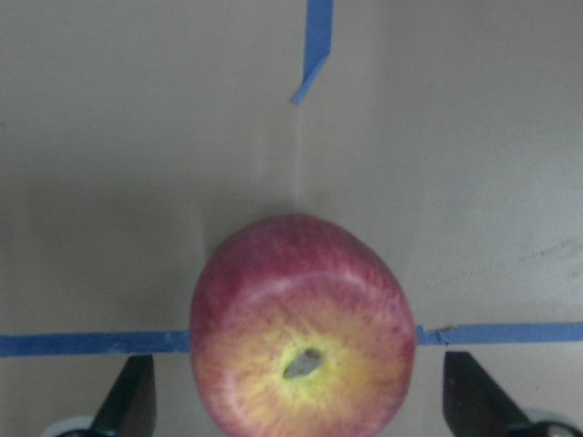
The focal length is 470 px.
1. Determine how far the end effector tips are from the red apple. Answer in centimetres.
Roughly 3.5 cm.
